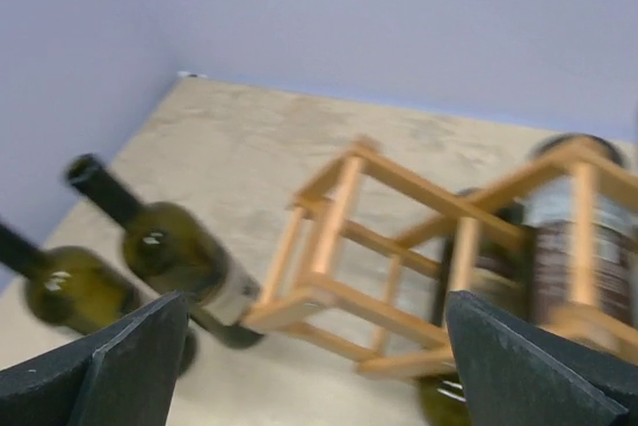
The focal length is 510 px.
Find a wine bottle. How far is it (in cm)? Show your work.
Location: (176, 255)
Opposite edges: (139, 277), (197, 220)
Apparent span = sqrt((197 - 139)^2 + (277 - 220)^2) = 81 px
Actual span ≈ 6.8 cm
Depth = focal length * actual span / apparent span = 510 * 6.8 / 81 = 42.8 cm
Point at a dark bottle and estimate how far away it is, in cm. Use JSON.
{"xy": [494, 287], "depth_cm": 37.0}
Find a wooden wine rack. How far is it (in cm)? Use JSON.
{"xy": [292, 301], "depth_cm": 32.1}
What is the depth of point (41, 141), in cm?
78.4
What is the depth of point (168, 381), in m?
0.126
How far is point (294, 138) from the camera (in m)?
0.748
